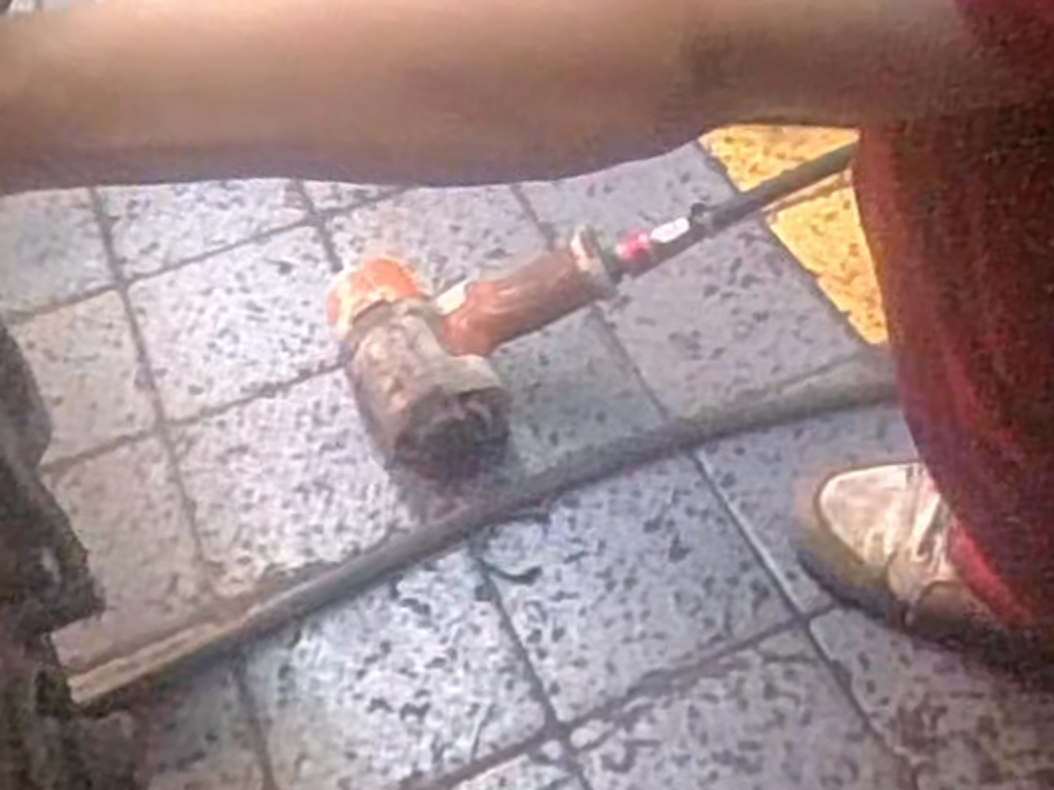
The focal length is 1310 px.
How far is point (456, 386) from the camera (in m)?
0.840
